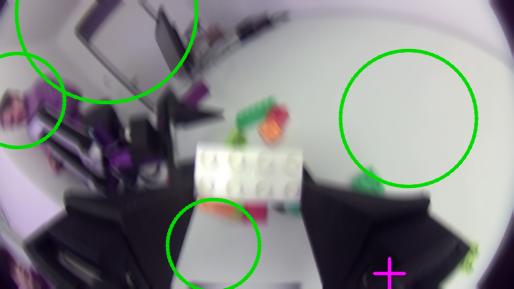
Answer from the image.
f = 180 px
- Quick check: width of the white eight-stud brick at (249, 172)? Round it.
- Around 0.03 m across.
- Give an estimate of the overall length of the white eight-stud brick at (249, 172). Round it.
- 0.07 m end to end.
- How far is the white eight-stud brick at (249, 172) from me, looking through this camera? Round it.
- 0.11 m from the camera.
